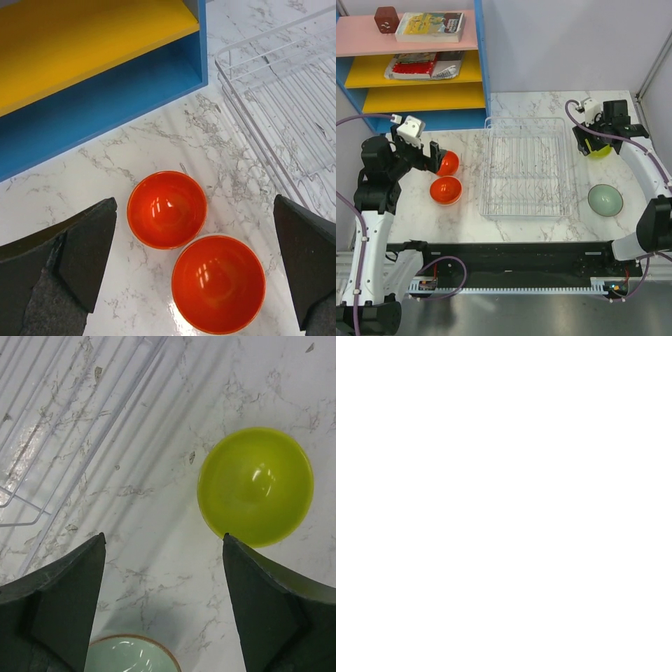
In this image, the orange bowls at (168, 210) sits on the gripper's left.
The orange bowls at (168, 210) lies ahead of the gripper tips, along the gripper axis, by 13.6 cm.
